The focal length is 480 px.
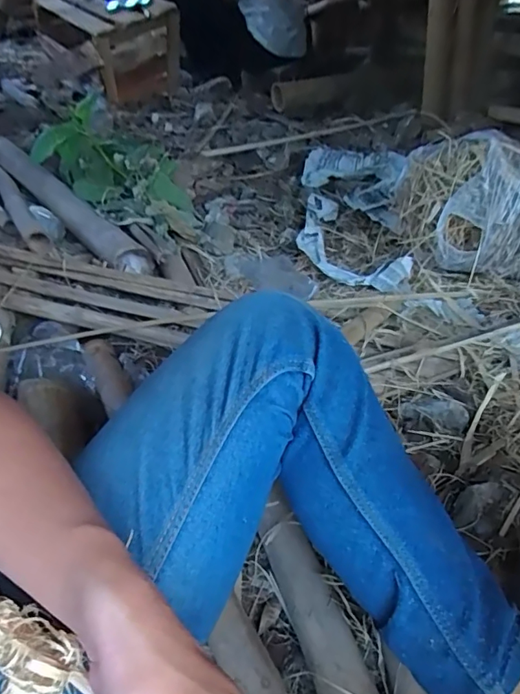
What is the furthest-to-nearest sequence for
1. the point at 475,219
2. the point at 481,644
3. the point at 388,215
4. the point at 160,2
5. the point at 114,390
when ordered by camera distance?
the point at 160,2 > the point at 388,215 > the point at 475,219 > the point at 114,390 > the point at 481,644

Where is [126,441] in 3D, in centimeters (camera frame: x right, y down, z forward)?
(-10.3, 7.7, 38.6)

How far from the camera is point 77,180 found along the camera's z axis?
124.6cm

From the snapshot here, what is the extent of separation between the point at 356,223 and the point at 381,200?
3.17 inches

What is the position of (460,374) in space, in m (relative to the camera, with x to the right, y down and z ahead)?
(0.325, 0.047, 0.746)

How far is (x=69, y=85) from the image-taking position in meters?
2.299

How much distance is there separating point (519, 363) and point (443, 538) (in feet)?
1.543

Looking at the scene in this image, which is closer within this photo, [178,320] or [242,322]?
[242,322]

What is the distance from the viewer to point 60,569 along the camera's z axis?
0.842 ft

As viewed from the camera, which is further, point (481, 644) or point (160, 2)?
point (160, 2)

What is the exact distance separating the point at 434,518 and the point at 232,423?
0.613 feet

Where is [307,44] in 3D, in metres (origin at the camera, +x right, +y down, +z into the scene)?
(0.227, -1.271, 2.299)

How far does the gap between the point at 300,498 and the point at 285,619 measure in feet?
0.579

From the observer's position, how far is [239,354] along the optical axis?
0.403 metres

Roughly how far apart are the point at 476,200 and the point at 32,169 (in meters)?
1.128

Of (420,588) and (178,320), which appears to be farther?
(178,320)

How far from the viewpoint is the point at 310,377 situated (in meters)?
0.408

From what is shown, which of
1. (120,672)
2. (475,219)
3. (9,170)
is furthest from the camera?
(9,170)

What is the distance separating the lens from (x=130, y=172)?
1205 mm

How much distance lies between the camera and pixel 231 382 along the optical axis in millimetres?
392

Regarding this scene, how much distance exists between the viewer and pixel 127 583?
0.808 ft

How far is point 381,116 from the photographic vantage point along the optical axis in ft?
6.108

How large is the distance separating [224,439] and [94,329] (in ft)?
1.724
